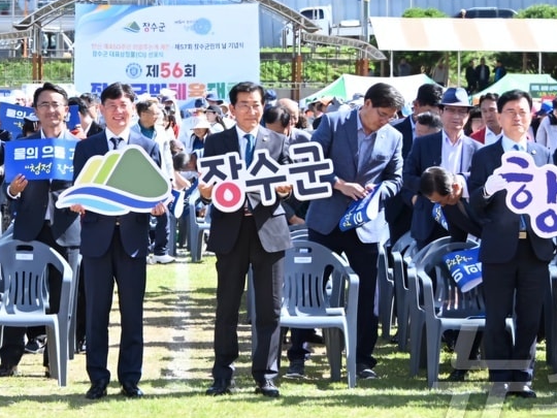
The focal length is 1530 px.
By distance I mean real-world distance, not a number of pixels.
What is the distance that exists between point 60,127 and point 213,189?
1700 millimetres

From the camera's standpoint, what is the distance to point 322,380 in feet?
29.3

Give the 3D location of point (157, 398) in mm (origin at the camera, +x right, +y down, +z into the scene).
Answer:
(-638, 1003, 8041)

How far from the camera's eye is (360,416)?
761 centimetres

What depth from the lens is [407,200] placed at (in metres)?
9.72

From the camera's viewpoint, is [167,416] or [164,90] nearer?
[167,416]

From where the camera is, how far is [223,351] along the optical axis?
825 cm

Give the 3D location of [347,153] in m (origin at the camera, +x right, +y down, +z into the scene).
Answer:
(0.41, -0.33, 9.21)

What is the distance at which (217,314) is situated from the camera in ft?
27.2

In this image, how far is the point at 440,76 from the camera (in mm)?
41348

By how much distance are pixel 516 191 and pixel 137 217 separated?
6.51 feet

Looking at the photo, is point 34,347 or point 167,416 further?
point 34,347

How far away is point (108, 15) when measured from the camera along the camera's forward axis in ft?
93.2

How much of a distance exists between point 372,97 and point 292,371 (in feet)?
5.51

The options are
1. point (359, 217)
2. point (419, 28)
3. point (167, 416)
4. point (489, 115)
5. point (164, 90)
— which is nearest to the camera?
point (167, 416)

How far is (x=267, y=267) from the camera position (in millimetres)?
8153

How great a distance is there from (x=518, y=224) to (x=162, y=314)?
4276 mm

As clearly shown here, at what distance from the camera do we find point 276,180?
803 cm

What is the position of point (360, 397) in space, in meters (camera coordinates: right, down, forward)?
(0.43, 1.00, 8.18)

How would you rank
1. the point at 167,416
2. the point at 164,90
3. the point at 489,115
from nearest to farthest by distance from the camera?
the point at 167,416 < the point at 489,115 < the point at 164,90

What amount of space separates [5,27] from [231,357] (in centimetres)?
5571

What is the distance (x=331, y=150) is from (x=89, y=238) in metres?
1.82

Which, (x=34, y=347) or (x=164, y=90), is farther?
(x=164, y=90)
